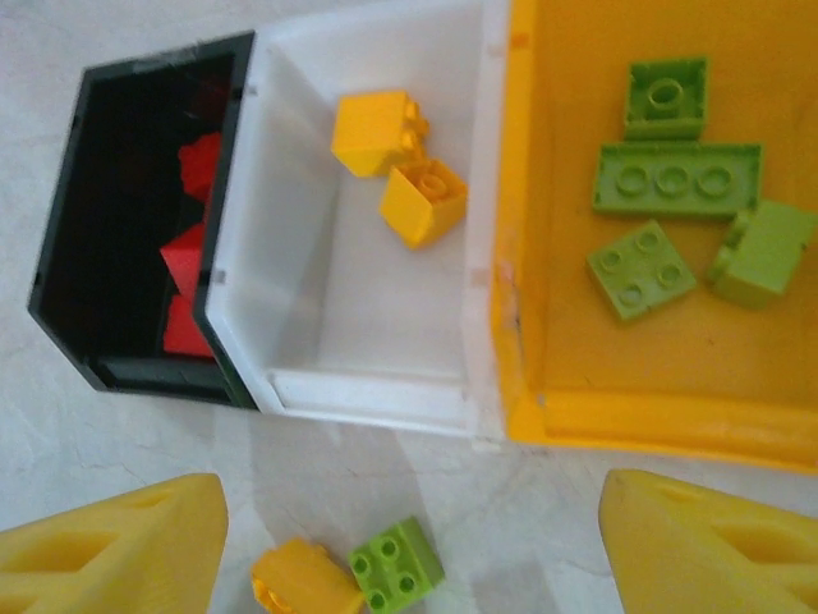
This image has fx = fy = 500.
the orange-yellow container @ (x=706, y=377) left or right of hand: right
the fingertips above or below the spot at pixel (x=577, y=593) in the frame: above
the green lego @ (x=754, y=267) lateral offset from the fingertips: right 12.5 centimeters
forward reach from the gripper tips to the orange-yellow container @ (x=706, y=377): 10.4 centimeters
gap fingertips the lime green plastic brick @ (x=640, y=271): 15.6 centimeters
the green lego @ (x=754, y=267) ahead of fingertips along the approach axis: 10.0 centimeters
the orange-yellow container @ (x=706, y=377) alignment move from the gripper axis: right 12.3 centimeters, down 4.4 centimeters
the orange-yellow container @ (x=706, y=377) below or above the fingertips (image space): above
